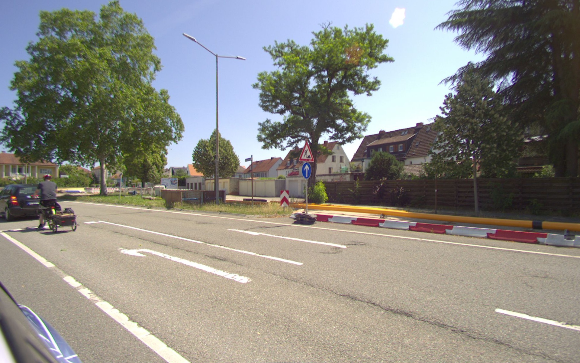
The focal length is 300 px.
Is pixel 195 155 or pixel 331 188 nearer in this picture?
pixel 331 188

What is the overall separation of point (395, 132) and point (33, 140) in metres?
52.0

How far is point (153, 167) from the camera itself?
70.4 metres

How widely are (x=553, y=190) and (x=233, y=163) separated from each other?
29.5 meters

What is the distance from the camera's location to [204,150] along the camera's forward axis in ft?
120

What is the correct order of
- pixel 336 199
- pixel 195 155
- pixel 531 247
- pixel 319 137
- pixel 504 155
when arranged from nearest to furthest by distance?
1. pixel 531 247
2. pixel 504 155
3. pixel 319 137
4. pixel 336 199
5. pixel 195 155

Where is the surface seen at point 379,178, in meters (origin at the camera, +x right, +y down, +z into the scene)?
(7.09, -0.19, 22.66)

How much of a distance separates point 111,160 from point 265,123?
26.8 m

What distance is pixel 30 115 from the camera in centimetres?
3104

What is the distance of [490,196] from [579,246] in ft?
35.7

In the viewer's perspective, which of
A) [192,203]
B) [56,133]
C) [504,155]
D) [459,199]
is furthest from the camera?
[56,133]

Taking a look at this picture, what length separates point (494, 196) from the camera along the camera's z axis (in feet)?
52.2

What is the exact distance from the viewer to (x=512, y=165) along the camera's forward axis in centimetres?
1352

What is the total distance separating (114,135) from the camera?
40281 mm

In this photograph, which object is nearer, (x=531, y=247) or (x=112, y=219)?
(x=531, y=247)

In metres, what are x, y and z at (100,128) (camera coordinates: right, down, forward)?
(-21.01, -5.77, 34.24)

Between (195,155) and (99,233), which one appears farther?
(195,155)

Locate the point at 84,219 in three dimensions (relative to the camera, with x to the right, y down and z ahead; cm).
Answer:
(-911, 173, 1366)

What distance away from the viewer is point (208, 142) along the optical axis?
3763 cm

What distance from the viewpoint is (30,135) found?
31211 millimetres

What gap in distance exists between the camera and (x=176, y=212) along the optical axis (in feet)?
55.7

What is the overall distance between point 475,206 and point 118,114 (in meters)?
31.6

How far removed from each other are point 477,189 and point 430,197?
503 cm
